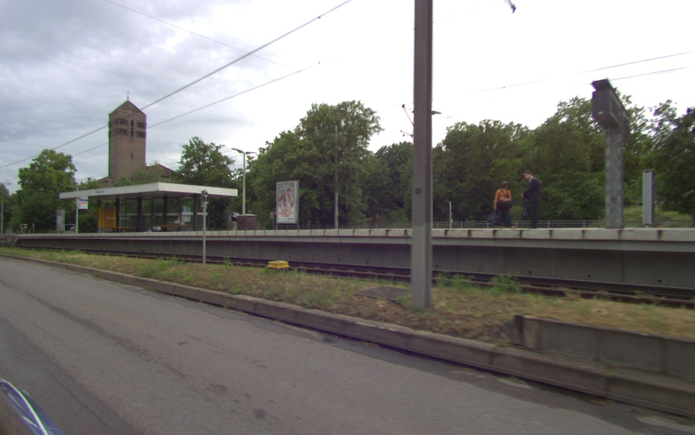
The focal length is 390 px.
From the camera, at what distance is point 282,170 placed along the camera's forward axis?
40098 mm

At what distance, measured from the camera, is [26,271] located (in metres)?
13.4

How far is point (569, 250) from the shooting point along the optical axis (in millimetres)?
8701

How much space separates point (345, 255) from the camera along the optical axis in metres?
12.8

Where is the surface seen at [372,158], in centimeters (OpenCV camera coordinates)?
(251, -585, 3992)

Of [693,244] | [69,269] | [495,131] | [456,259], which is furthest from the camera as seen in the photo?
[495,131]

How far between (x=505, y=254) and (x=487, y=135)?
45.6 m

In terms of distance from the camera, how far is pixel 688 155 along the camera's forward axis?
25462mm

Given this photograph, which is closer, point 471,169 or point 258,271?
point 258,271

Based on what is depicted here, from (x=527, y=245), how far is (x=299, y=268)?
17.7 ft

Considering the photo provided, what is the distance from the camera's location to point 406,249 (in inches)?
448

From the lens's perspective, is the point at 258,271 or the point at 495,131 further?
the point at 495,131

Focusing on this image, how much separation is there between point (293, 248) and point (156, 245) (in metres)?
11.0

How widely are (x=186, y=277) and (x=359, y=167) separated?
98.6 ft

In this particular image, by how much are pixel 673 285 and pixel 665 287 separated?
1.38m

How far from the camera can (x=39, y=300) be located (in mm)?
8005

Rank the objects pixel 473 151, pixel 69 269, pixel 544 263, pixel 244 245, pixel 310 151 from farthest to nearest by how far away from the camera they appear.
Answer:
1. pixel 473 151
2. pixel 310 151
3. pixel 244 245
4. pixel 69 269
5. pixel 544 263

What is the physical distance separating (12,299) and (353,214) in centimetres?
3813

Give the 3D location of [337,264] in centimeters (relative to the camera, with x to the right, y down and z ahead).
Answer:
(-33, 154, 1317)

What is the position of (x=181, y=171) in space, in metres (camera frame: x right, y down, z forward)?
(-26.72, -7.11, 63.44)

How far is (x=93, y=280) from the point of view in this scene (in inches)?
424

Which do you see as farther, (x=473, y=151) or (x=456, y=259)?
(x=473, y=151)

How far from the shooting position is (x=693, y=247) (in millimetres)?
6926
